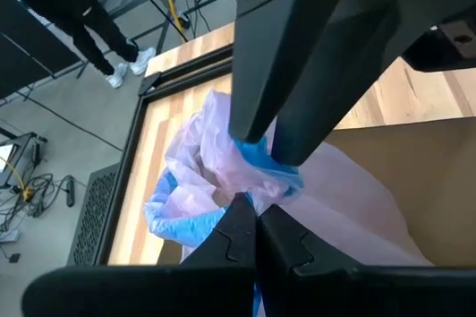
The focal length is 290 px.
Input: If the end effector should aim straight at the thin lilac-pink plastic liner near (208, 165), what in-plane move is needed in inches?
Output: 0.7 inches to the left, 0.5 inches up
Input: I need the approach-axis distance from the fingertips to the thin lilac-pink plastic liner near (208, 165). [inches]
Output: Around 0.6 inches
